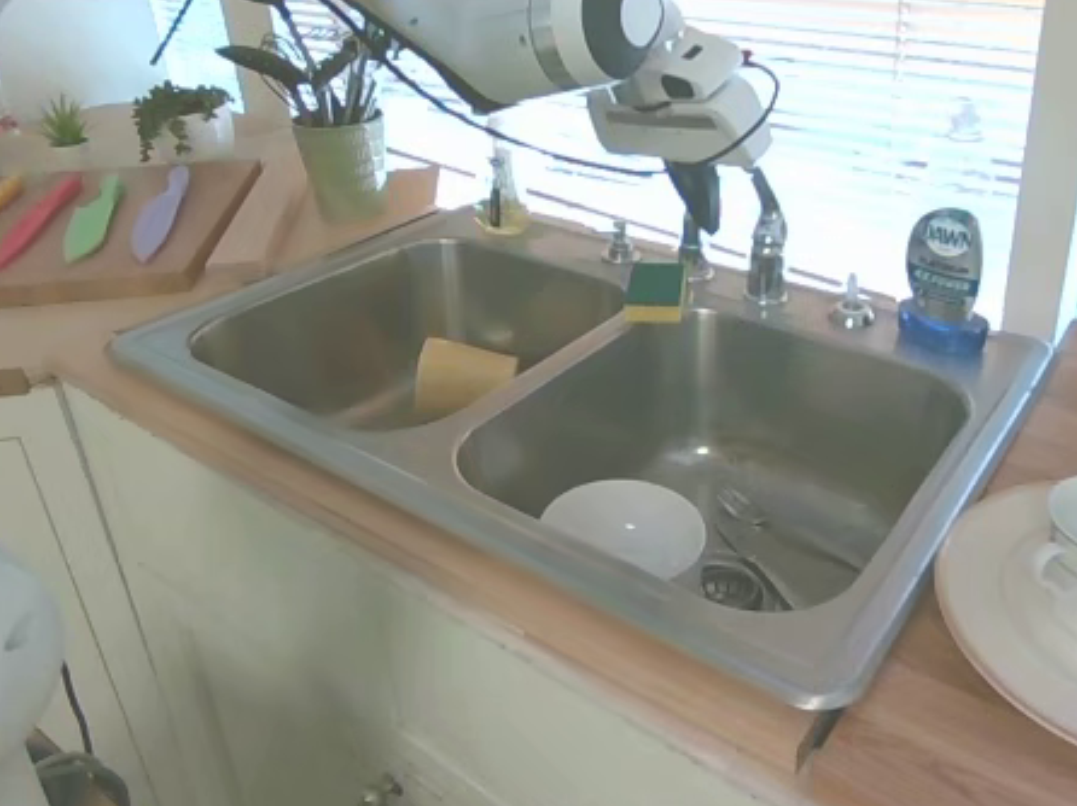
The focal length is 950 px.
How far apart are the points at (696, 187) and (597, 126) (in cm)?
12.0
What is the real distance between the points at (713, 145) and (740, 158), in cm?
3.0
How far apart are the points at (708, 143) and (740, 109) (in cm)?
5.0
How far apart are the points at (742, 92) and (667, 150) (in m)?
0.110
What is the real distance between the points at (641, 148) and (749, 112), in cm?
14.1
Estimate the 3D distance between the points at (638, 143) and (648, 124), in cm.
3.4
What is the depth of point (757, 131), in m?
0.830
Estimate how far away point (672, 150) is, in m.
0.894
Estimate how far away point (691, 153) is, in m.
0.877
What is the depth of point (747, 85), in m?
0.822
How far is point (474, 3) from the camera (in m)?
0.750
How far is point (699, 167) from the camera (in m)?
0.898
